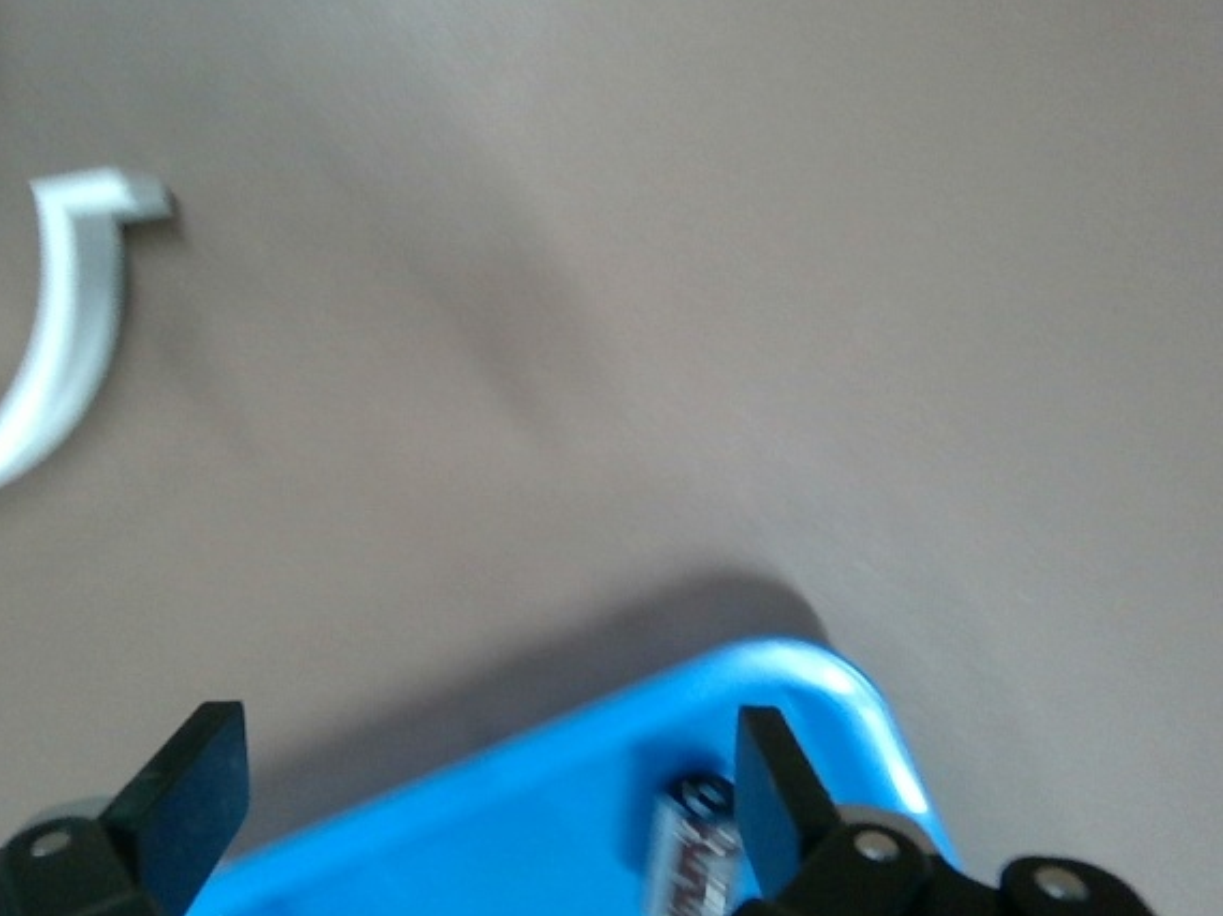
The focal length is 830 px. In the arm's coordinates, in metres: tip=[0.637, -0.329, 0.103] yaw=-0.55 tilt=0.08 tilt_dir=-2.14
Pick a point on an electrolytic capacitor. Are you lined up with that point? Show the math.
Electrolytic capacitor: at (696, 839)
Where the gripper would land: (511, 572)
Offset right in the image ≈ 0.055 m
Offset up in the image ≈ -0.076 m
Image right, in the arm's axes = (cos(yaw), sin(yaw)) = (cos(-0.55), sin(-0.55)) = (0.853, -0.523)
Image up, in the arm's axes = (-sin(yaw), cos(yaw)) = (0.523, 0.853)
Move = offset right * image right + offset up * image up = 0.055 * (0.853, -0.523) + (-0.076) * (0.523, 0.853) = (0.007, -0.094) m
Goal = tip + move = (0.637, -0.329) + (0.007, -0.094) = (0.644, -0.423) m
Distance to move = sqrt(0.007^2 + (-0.094)^2) = 0.094 m
Lined up (within 0.02 m)? 0.094 >= 0.02, so no
